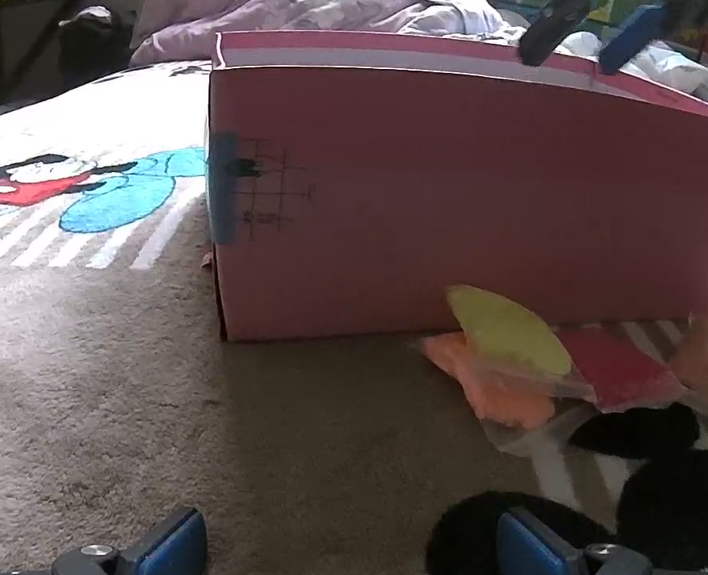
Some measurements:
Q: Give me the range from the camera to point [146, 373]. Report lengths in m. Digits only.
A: 0.204
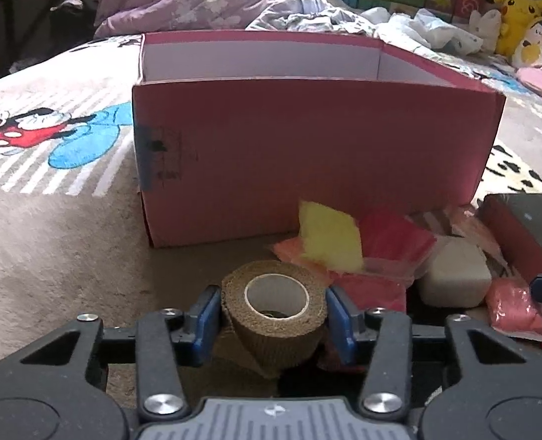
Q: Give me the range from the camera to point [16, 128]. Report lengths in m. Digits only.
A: 0.360
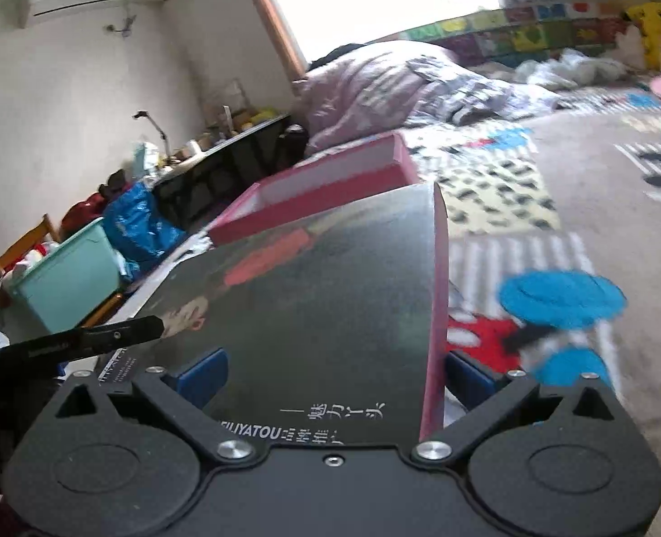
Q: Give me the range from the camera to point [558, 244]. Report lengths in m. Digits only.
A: 0.286
